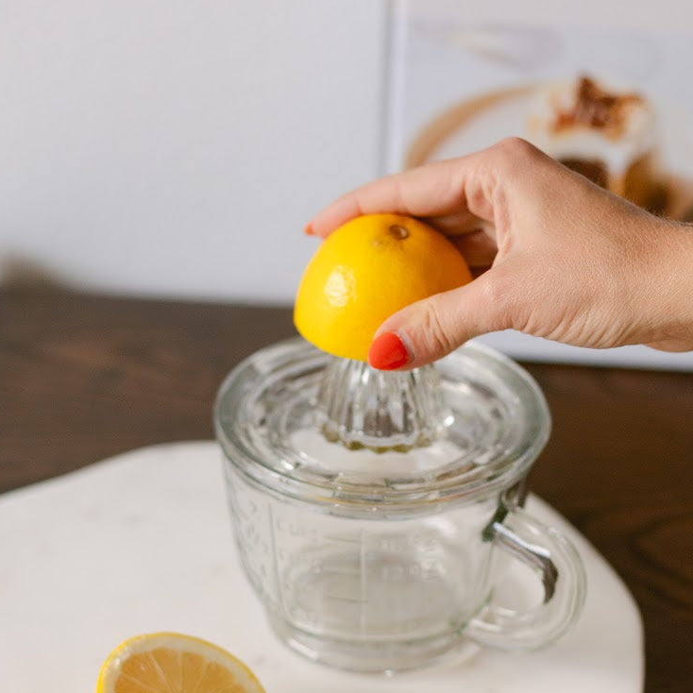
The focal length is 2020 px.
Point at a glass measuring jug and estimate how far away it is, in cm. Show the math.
Position in the image: (390, 504)
Edges: (217, 395), (570, 621)
Apparent span = √((570 − 217)² + (621 − 395)²) = 419 px
Actual span ≈ 16.0 cm
Distance = focal length × actual span ÷ apparent span = 2020 × 16.0 ÷ 419 = 77.1 cm
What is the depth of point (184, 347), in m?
0.977
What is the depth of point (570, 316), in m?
0.713
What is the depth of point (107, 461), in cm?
87.9
